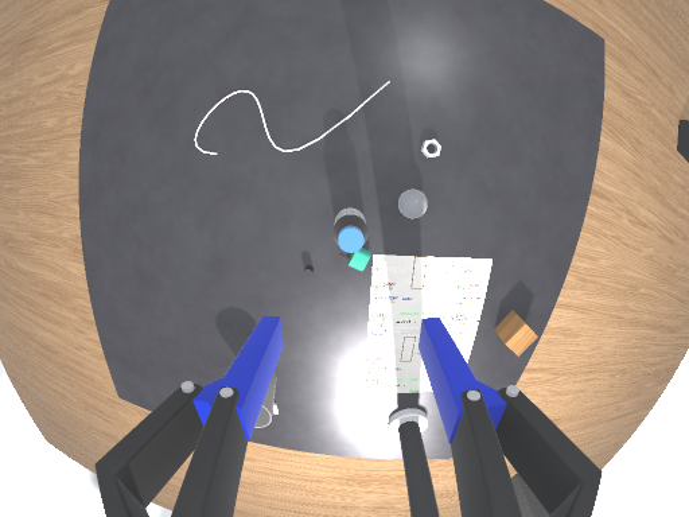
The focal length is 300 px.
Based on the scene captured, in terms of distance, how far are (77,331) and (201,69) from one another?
2.370 m

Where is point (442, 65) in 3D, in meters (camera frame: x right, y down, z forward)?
(0.148, -0.294, 0.366)

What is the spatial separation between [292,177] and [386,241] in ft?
0.575

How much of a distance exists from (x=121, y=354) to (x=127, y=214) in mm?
361

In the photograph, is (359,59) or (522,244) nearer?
(359,59)

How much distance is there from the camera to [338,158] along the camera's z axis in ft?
1.369

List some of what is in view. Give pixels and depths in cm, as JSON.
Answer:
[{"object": "charger", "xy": [358, 259], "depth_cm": 44.1}, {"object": "bottle", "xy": [350, 232], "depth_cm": 33.8}, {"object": "nut", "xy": [436, 148], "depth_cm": 40.2}, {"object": "ball", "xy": [412, 203], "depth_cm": 39.6}, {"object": "cube", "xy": [516, 333], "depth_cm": 45.5}]

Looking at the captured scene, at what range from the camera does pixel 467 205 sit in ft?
1.433

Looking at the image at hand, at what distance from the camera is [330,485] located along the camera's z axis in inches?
80.11

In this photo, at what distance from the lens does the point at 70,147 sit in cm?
115.4

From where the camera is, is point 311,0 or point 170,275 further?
point 170,275

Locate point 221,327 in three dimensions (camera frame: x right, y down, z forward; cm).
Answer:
(-23.2, 13.0, 51.3)

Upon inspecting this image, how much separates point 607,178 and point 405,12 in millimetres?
1684

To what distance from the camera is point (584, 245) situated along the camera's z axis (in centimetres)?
133.3

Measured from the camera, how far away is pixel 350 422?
23.24 inches

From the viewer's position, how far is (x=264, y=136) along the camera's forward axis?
0.406 meters

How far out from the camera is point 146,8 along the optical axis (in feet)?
1.031

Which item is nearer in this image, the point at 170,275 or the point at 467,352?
the point at 170,275
